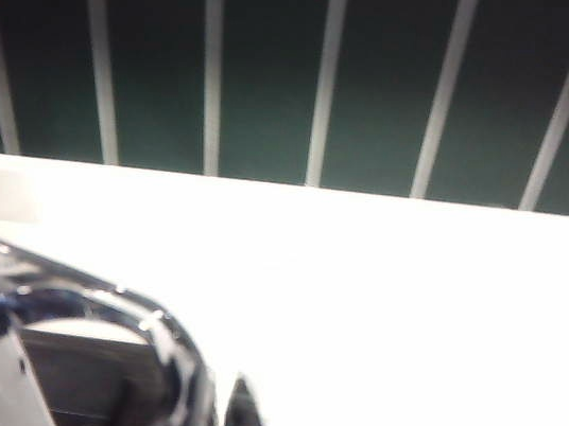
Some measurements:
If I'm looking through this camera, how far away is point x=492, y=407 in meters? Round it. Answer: 0.27 meters
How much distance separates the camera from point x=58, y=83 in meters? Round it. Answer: 0.34 meters
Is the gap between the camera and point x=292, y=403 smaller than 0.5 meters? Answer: Yes
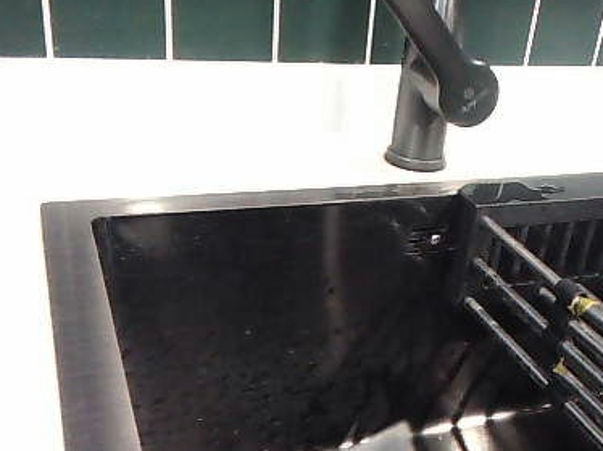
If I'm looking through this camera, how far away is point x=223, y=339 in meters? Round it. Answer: 0.48 meters
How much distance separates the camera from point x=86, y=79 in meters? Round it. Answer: 0.53 meters
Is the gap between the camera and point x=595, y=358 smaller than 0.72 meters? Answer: Yes
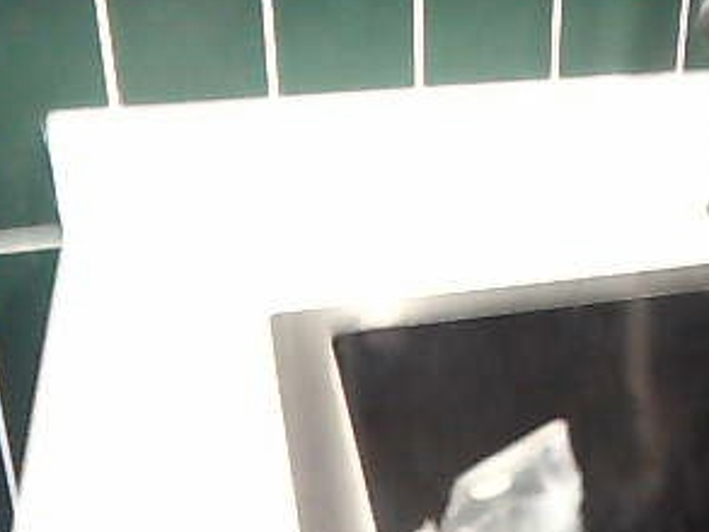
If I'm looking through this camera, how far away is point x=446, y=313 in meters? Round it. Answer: 0.49 meters
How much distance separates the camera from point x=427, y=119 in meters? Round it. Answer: 0.60 meters
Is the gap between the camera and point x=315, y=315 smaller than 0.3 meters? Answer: No
